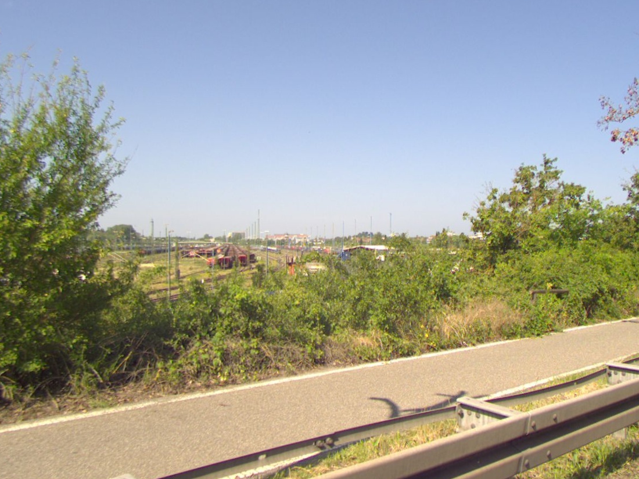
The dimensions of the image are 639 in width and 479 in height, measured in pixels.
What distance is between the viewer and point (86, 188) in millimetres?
5695

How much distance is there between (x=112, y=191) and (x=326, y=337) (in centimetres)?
312

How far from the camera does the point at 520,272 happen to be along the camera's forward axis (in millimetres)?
14958

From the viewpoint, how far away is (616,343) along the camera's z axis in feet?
32.5

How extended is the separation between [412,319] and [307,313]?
1.80 meters

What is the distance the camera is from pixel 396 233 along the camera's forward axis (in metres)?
11.5

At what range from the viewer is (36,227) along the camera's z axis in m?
4.99

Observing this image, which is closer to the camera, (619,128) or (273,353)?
(273,353)

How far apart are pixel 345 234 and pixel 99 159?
3.68m

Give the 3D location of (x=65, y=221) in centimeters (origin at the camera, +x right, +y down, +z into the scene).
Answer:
(-224, -15, 511)

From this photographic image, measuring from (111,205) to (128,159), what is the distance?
67cm

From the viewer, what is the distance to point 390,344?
26.1 feet

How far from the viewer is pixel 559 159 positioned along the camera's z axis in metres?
29.1

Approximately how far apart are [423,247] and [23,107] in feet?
25.9

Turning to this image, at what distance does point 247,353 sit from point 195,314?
0.75 m

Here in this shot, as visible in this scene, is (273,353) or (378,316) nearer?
(273,353)

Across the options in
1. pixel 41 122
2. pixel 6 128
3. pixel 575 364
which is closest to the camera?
pixel 6 128

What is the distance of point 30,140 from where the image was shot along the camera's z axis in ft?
16.7

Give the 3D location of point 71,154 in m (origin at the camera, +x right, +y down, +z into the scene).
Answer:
(-2.33, -0.76, 5.46)

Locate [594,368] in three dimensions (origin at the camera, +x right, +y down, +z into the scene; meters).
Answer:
(3.53, 1.60, 7.31)

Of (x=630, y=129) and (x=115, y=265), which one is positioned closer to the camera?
(x=115, y=265)

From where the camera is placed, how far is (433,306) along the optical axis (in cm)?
1036

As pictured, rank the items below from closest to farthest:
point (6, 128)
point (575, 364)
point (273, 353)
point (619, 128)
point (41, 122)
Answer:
point (6, 128)
point (41, 122)
point (273, 353)
point (575, 364)
point (619, 128)
